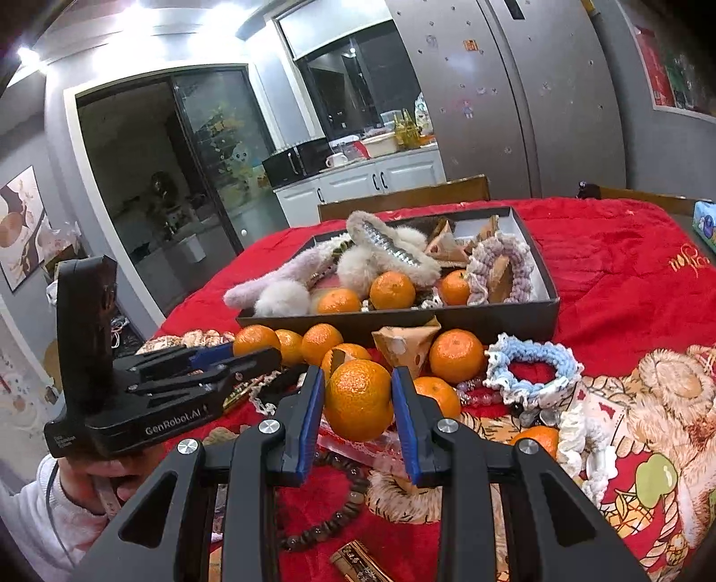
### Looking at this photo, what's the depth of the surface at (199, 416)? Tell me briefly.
From where the picture was taken, the surface at (199, 416) is about 0.11 m away.

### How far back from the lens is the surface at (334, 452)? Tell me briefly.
The range from the camera to the surface at (334, 452) is 0.16 m.

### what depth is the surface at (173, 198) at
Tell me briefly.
Looking through the camera, the surface at (173, 198) is about 2.94 m away.

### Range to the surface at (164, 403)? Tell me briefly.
Looking through the camera, the surface at (164, 403) is about 0.11 m away.

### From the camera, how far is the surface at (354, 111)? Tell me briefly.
From where the picture was taken, the surface at (354, 111) is about 1.80 m away.

